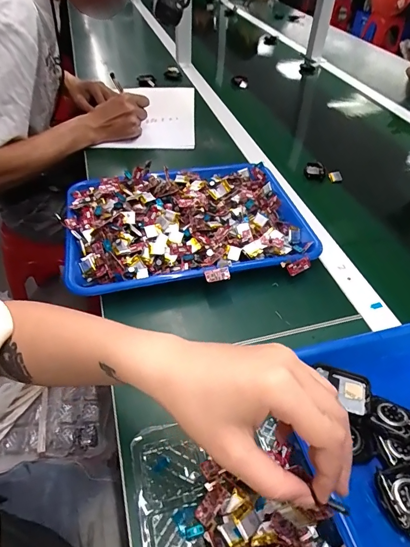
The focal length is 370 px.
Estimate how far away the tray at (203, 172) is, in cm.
53.3
